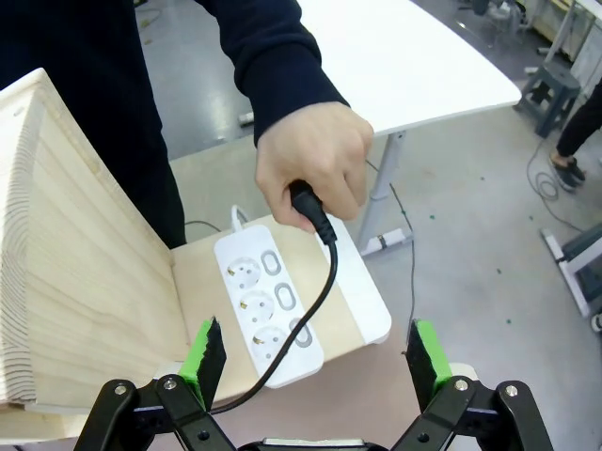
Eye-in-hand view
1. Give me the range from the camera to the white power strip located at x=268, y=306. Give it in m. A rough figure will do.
That's 0.35 m.
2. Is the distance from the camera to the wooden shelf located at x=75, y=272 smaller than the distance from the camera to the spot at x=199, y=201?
yep
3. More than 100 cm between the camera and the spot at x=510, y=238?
yep
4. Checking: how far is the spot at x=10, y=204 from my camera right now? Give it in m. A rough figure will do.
The spot at x=10, y=204 sits about 0.12 m away.
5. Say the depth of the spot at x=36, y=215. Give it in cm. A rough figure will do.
I'd estimate 14 cm.
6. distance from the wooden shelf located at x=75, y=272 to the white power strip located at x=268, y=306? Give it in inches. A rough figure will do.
Just about 8 in.
